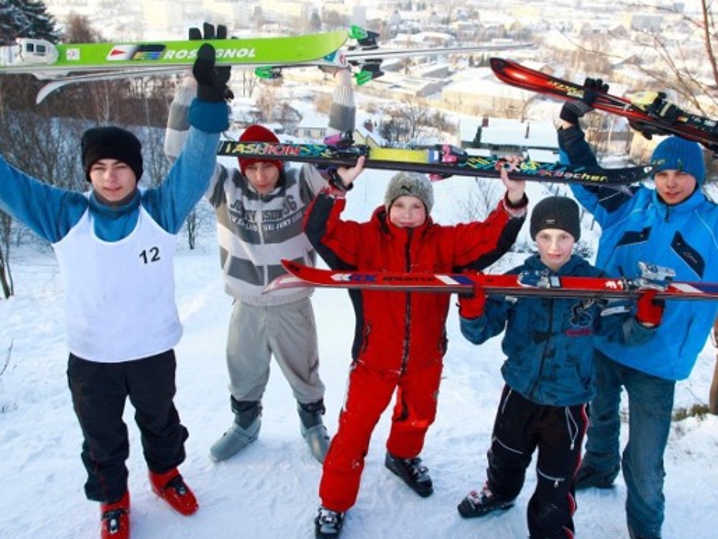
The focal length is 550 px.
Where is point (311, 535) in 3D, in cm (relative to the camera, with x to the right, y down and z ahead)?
(-25, 142, 296)

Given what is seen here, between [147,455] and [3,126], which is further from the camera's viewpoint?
[3,126]

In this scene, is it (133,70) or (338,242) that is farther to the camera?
(133,70)

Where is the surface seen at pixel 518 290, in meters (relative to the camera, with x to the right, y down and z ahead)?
(0.75, 0.10, 2.56)

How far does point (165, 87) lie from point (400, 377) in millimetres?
25997

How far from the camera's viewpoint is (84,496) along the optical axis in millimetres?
3210

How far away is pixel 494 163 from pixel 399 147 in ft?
1.87

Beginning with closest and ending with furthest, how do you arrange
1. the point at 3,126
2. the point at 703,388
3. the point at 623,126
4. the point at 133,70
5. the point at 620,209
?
the point at 620,209 → the point at 133,70 → the point at 703,388 → the point at 3,126 → the point at 623,126

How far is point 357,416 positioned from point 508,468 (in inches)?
33.6

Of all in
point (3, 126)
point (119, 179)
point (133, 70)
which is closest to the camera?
point (119, 179)

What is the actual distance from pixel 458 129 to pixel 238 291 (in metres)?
45.6

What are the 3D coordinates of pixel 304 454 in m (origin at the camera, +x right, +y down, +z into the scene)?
(-0.35, 1.20, 3.61)

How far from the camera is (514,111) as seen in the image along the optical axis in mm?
57777

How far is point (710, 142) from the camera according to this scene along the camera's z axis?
10.5 feet

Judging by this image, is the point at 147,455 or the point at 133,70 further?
the point at 133,70

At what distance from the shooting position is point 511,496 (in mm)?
3028

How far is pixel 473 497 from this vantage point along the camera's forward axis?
309cm

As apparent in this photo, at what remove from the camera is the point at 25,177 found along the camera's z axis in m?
2.62

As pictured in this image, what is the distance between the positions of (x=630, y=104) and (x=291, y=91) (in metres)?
65.1

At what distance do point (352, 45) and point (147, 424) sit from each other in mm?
2619

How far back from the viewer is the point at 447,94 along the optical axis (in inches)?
2483

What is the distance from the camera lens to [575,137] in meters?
3.22

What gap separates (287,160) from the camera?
9.68ft
